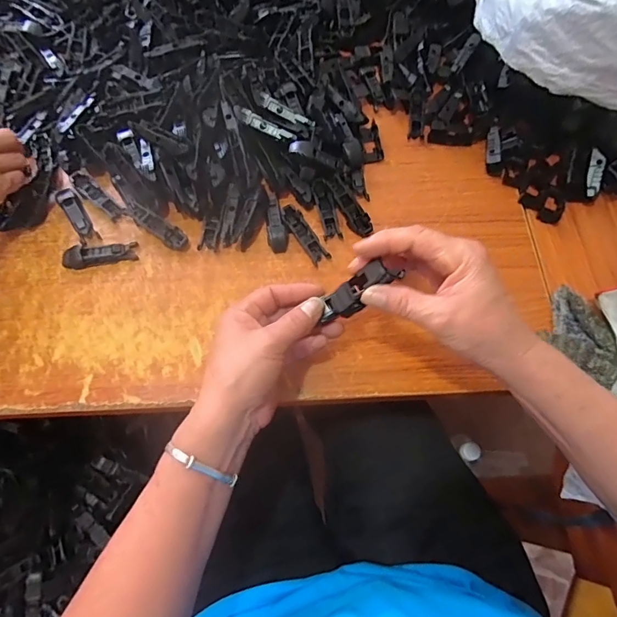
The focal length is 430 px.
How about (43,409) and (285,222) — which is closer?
(43,409)

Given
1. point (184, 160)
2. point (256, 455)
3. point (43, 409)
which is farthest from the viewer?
point (256, 455)

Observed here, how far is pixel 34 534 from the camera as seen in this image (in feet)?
2.06

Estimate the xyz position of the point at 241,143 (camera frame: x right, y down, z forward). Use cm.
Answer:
(-6.9, -17.1, 44.4)

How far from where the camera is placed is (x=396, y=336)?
420mm

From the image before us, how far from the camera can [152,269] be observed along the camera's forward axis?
1.443ft

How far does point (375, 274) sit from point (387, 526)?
12.95 inches

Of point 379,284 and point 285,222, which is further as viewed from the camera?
point 285,222

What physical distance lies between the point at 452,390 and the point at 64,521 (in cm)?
59.6

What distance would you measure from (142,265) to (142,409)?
0.15 m

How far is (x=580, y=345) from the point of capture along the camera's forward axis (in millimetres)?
406

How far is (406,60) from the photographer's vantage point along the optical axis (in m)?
0.53

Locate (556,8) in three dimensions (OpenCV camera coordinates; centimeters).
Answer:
(21.9, -26.4, 37.7)

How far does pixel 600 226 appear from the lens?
0.48 m

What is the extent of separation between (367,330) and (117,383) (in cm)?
24.0

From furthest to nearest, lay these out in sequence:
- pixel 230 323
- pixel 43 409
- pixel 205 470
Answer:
pixel 43 409
pixel 230 323
pixel 205 470

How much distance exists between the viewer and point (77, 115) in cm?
46.4

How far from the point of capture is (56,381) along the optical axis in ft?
1.29

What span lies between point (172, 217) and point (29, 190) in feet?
0.49

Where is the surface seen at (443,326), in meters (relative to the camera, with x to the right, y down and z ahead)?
(0.095, 0.013, 0.302)

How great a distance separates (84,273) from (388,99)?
0.40 m

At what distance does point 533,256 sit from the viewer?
0.46 m

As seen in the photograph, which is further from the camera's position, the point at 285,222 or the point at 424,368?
the point at 285,222
